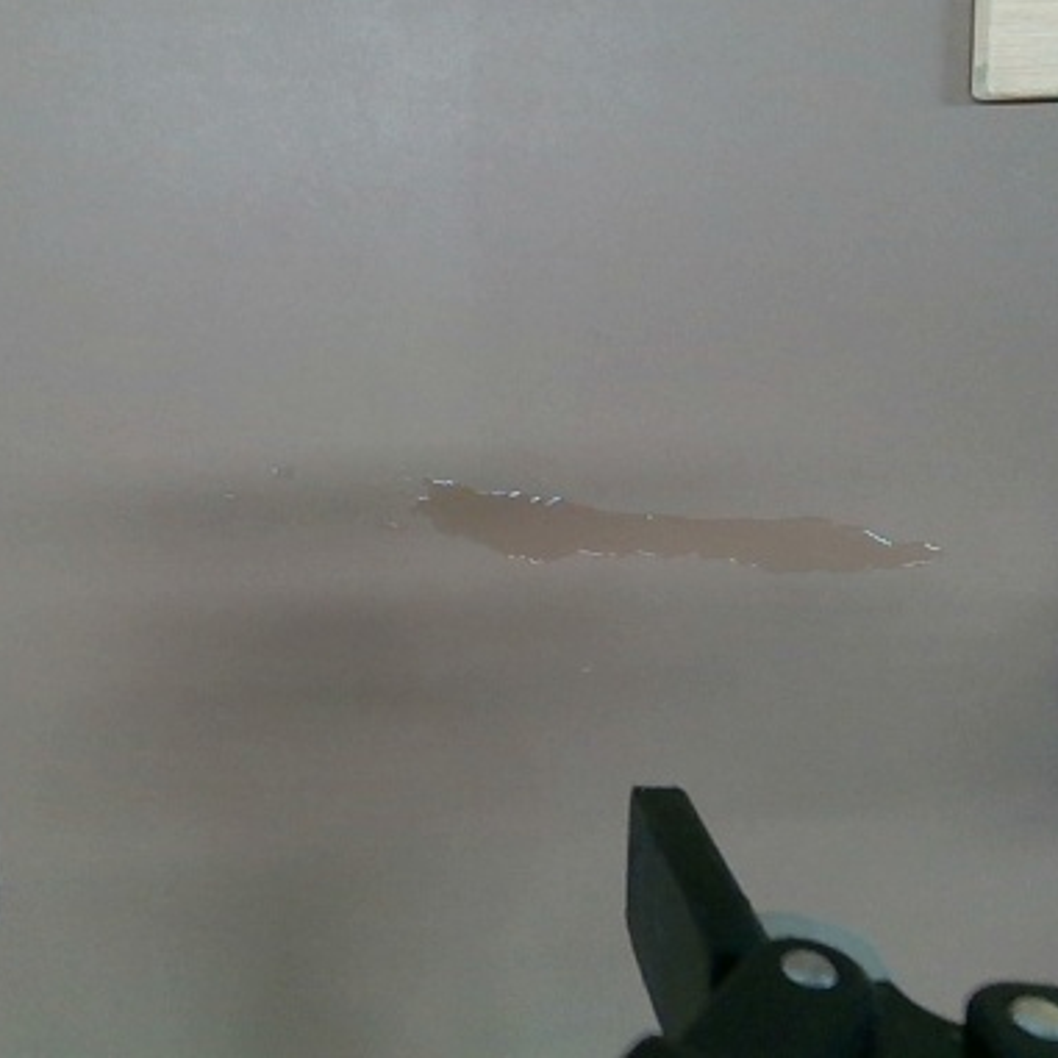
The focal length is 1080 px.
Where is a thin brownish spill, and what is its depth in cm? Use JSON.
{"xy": [531, 529], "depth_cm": 57.9}
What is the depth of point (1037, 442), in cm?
56.8
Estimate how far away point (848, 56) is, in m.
0.54
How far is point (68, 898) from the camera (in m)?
0.61
